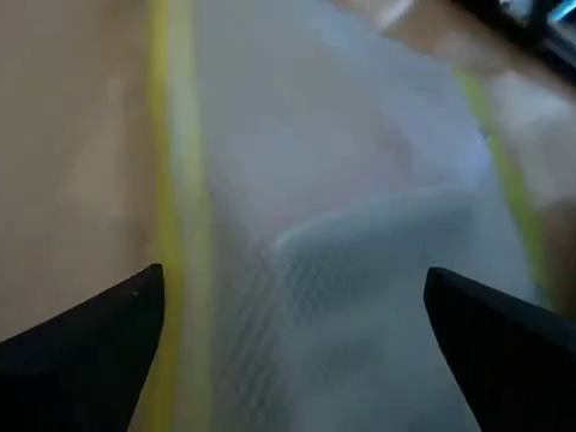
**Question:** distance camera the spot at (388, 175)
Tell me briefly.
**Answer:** The spot at (388, 175) sits about 227 mm away.

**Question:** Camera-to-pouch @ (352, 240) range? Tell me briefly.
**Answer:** 189 mm.

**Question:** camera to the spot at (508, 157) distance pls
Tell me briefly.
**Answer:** Its depth is about 328 mm.

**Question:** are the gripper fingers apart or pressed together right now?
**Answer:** The gripper fingers are apart, with a wide gap between them.

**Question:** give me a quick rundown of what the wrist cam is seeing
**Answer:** It's a blurry close-up of a translucent, whitish mesh-like item with yellow edging, lying on a brownish surface. Two dark gripper fingers come in from the lower corners, and something dark pokes in at the top right.

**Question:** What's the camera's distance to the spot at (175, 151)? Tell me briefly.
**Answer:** The spot at (175, 151) sits about 161 mm away.

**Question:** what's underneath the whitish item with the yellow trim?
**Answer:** a brownish surface

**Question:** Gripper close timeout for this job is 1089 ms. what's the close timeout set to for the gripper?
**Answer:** The gripper close timeout is 1089 ms.

